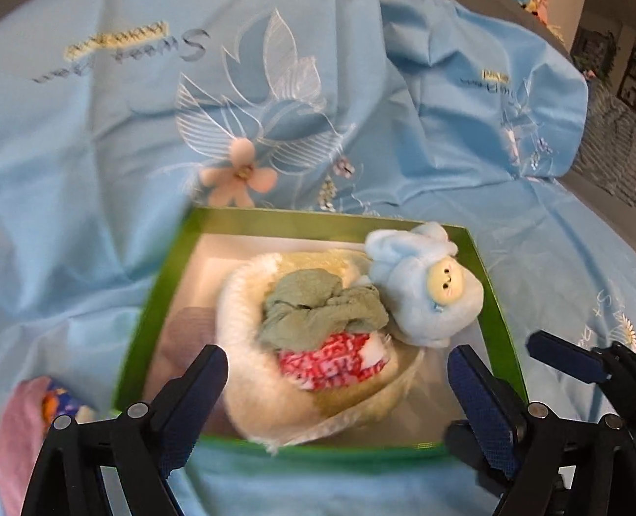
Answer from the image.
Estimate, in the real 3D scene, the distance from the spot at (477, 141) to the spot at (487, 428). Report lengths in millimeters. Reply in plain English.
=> Close to 505 millimetres.
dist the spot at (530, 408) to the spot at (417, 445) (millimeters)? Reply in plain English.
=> Roughly 92 millimetres in a straight line.
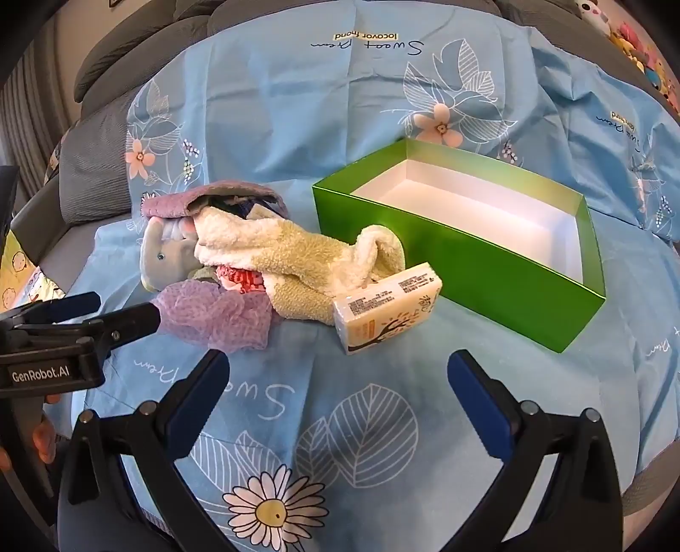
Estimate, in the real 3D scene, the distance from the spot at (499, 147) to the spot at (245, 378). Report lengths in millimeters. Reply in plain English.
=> Close to 454 millimetres.
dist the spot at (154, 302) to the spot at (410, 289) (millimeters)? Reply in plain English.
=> Roughly 169 millimetres in a straight line.
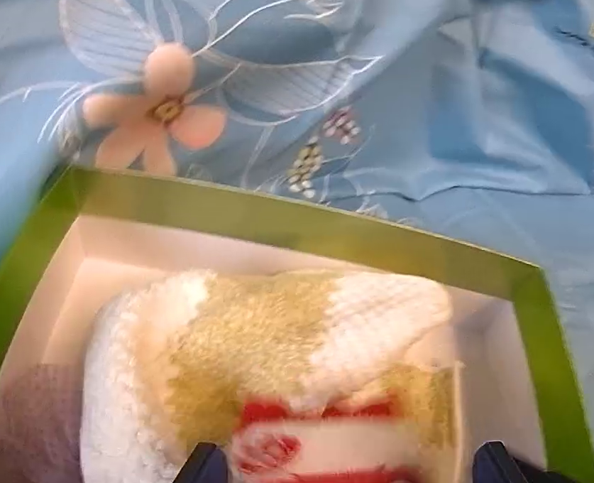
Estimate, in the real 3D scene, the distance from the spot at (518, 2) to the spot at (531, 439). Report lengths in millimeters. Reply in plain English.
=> Close to 360 millimetres.
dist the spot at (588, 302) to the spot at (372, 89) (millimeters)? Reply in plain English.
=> Roughly 272 millimetres in a straight line.
